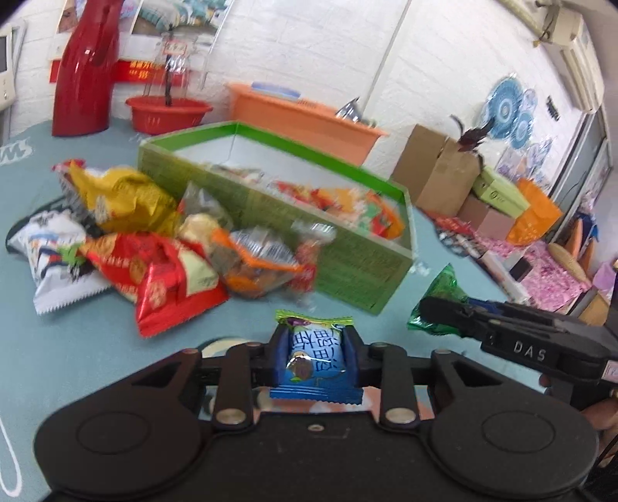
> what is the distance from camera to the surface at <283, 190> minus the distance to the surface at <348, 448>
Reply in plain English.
The distance from the camera to the surface at <283, 190> exceeds that to the surface at <348, 448> by 28.1 cm.
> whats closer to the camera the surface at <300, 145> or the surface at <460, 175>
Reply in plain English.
Measured from the camera, the closer of the surface at <300, 145> and the surface at <460, 175> is the surface at <300, 145>.
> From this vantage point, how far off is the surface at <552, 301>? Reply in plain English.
The distance between the camera and the surface at <552, 301> comes out to 76.9 cm.
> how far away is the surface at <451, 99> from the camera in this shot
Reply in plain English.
The z-distance from the camera to the surface at <451, 99> is 79.6 cm.
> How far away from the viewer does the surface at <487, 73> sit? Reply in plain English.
Judging by eye, the surface at <487, 73> is 75.6 cm from the camera.
